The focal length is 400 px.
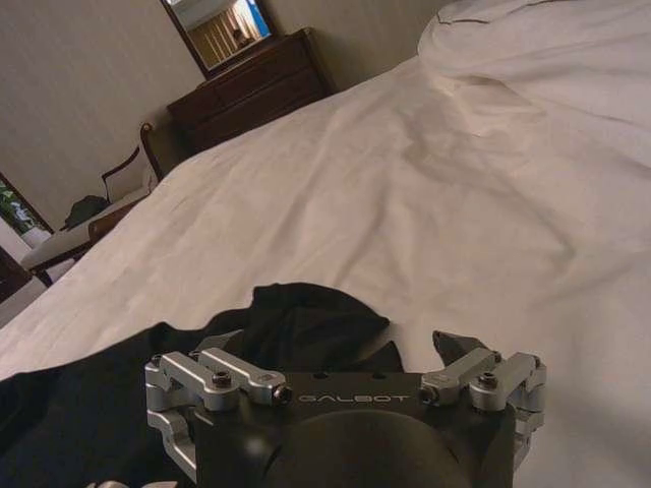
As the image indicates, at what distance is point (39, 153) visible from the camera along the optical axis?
3.516m

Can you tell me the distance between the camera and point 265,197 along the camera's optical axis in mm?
692

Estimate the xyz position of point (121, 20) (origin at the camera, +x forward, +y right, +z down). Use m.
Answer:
(2.976, -1.506, -1.703)

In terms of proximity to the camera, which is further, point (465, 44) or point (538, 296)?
point (465, 44)

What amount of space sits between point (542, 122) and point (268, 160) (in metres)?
0.604

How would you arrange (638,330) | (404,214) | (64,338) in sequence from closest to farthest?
(638,330), (404,214), (64,338)

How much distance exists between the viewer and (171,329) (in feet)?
1.558

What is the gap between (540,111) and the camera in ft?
1.592

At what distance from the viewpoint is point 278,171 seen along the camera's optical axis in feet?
2.609

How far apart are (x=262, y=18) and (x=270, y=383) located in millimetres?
3285

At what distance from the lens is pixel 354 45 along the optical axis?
2990mm

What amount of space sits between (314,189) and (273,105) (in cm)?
241.4

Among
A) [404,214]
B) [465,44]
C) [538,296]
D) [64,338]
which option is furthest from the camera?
[465,44]

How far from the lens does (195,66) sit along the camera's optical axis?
10.228 feet

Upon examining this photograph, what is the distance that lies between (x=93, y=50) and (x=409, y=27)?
8.017 ft

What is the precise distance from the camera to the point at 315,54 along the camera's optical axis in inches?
104.86

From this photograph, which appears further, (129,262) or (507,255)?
(129,262)

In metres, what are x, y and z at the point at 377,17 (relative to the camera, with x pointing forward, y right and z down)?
(2.888, 0.415, -1.671)

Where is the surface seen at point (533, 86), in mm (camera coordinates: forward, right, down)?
(485, 261, -196)

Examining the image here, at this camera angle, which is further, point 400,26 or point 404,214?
point 400,26

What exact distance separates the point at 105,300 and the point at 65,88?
135.38 inches

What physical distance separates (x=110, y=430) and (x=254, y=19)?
316.2 cm

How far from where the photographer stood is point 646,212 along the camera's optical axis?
284mm
